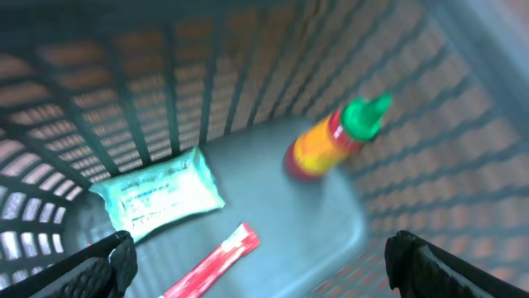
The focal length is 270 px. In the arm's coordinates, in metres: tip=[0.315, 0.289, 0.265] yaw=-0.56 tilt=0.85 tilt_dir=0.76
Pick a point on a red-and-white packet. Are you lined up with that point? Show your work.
Red-and-white packet: at (241, 243)
Where the gripper would land if lowered vertically: (206, 248)
Offset right in the image ≈ 0.040 m
Offset up in the image ≈ 0.005 m
Image right, in the arm's axes = (cos(yaw), sin(yaw)) = (cos(-0.56), sin(-0.56)) = (0.847, -0.531)
Image up, in the arm's axes = (-sin(yaw), cos(yaw)) = (0.531, 0.847)
Move = offset right · image right + offset up · image up = 0.040 · (0.847, -0.531) + 0.005 · (0.531, 0.847) = (0.037, -0.017) m
New position = tip + move = (0.315, 0.289) + (0.037, -0.017) = (0.352, 0.272) m
Distance to move = √(0.037² + (-0.017)²) = 0.041 m
Lined up (within 0.02 m)? 0.041 ≥ 0.02, so no
